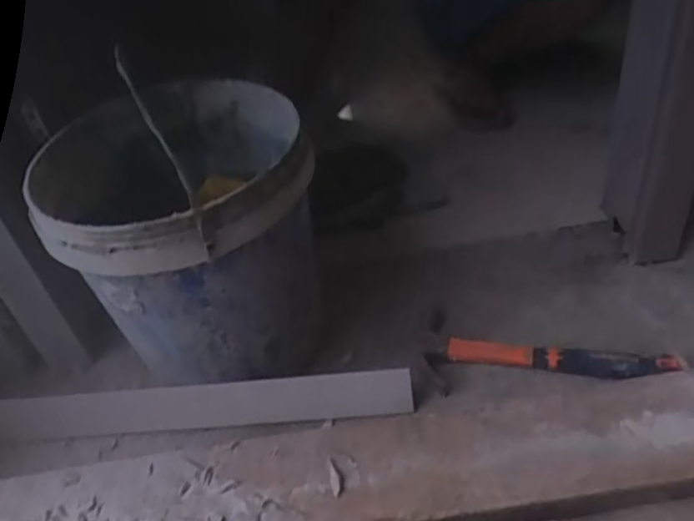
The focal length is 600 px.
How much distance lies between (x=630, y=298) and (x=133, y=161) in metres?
0.685

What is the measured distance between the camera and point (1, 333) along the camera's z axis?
2.554 feet

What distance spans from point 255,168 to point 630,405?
525 millimetres

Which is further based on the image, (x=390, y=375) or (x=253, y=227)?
(x=390, y=375)

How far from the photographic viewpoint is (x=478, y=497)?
22.72 inches

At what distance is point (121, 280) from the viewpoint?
1.946 feet

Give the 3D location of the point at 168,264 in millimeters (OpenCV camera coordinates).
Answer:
(-167, 4, 559)

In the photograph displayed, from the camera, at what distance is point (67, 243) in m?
0.562

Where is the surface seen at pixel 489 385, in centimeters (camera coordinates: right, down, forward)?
(17.8, 15.6, 74.5)

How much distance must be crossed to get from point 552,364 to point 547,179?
50.4cm

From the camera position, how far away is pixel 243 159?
782mm

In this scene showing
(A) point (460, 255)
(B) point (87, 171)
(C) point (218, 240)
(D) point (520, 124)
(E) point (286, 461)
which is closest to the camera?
(C) point (218, 240)

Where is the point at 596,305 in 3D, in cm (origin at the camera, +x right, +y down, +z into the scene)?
(34.6, 6.2, 82.5)

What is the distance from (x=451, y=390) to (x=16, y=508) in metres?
0.499

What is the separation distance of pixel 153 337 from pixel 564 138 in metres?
0.894

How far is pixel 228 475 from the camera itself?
620 millimetres

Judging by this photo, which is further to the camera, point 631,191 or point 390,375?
point 631,191

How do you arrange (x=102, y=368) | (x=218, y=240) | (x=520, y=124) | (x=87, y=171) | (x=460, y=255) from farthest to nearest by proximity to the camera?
1. (x=520, y=124)
2. (x=460, y=255)
3. (x=102, y=368)
4. (x=87, y=171)
5. (x=218, y=240)

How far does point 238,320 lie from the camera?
664 mm

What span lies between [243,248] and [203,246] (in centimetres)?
5.4

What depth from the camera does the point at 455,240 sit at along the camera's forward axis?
947mm

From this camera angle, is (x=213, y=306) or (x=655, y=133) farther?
(x=655, y=133)

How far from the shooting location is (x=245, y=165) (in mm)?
786
